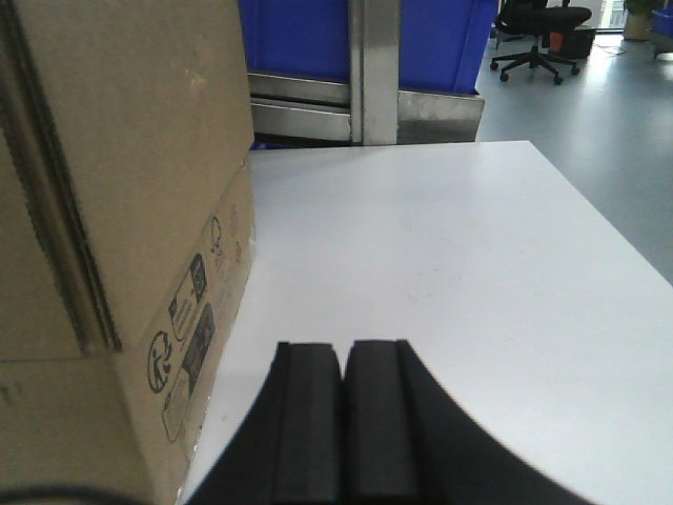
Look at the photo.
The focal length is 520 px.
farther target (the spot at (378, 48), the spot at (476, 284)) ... The spot at (378, 48)
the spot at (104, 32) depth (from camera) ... 179 mm
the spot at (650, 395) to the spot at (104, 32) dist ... 357 mm
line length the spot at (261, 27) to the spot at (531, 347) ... 547 mm
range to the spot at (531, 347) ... 373 mm
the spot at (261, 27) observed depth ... 713 mm
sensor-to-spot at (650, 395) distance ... 334 mm
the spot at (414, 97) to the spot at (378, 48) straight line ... 104 mm
